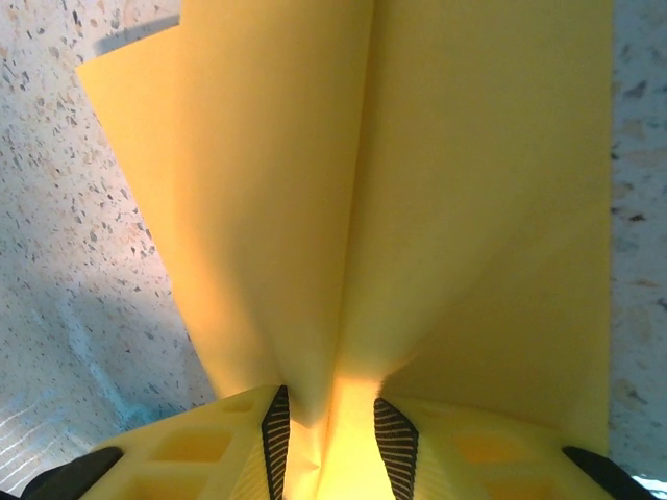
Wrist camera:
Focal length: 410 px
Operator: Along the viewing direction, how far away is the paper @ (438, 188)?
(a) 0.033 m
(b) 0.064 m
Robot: b
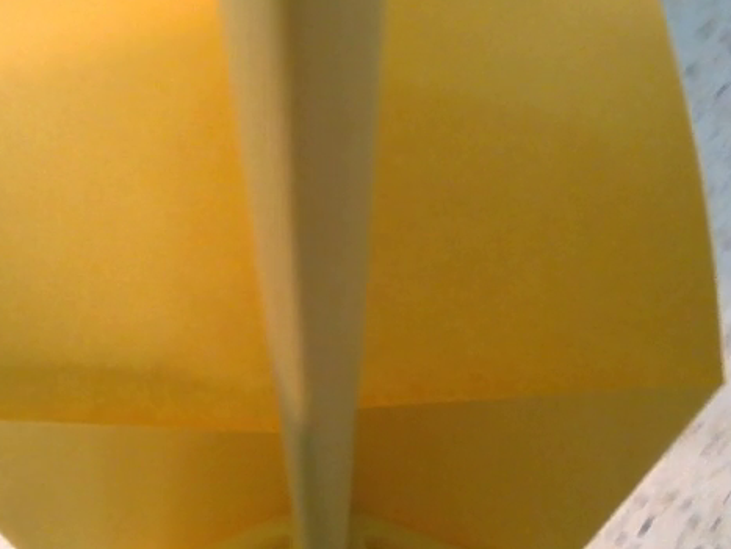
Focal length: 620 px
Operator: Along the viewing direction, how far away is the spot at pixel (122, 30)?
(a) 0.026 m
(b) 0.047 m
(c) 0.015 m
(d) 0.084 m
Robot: d
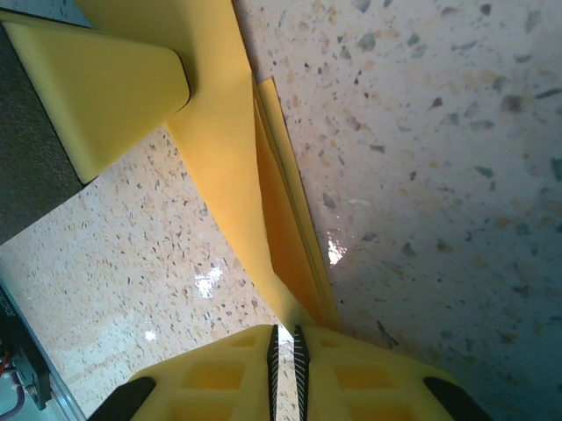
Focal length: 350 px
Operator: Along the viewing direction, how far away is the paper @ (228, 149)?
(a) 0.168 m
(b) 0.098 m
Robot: b
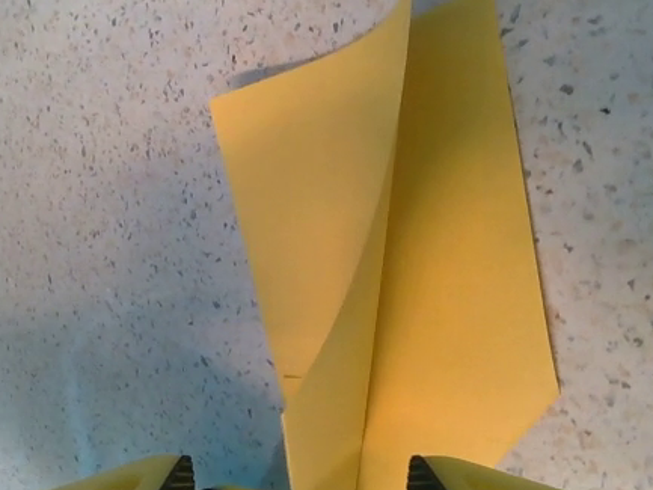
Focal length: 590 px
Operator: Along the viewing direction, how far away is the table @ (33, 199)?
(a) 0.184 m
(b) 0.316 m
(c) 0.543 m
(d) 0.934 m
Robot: b
